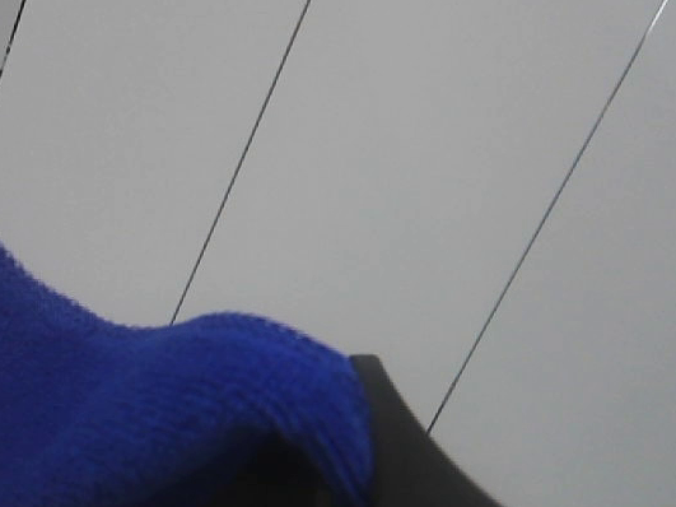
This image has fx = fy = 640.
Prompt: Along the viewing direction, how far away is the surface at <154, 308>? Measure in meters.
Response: 0.805 meters.

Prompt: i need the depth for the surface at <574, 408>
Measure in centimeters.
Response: 76.3 centimeters.

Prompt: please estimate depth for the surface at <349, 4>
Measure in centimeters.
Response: 70.7 centimeters.

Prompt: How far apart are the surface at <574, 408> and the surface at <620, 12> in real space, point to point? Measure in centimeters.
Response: 44.8 centimeters.

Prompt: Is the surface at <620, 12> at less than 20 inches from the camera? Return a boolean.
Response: False

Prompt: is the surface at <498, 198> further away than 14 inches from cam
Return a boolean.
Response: True

